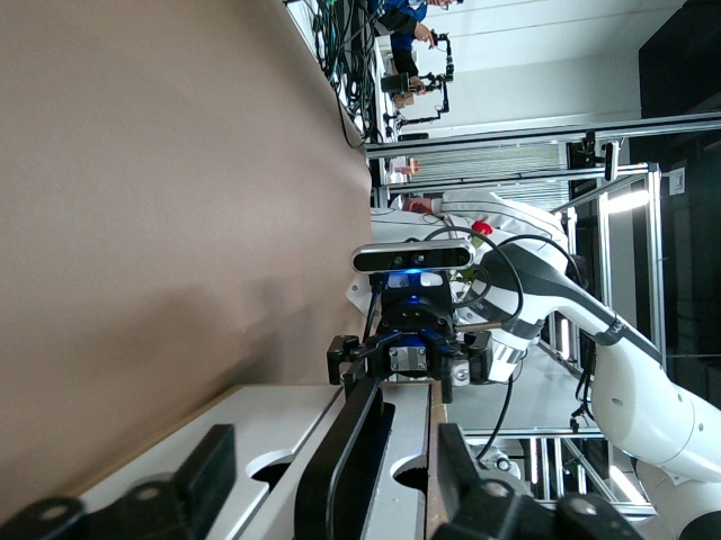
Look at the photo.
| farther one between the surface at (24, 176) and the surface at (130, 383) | The surface at (130, 383). |
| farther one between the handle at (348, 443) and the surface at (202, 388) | The surface at (202, 388). |
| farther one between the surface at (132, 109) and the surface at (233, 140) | The surface at (233, 140). |
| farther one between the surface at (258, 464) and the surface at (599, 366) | The surface at (599, 366). |
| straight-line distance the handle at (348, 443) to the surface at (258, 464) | 10 cm. |
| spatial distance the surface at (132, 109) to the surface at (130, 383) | 19 cm. |
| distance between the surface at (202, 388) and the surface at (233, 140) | 27 cm. |
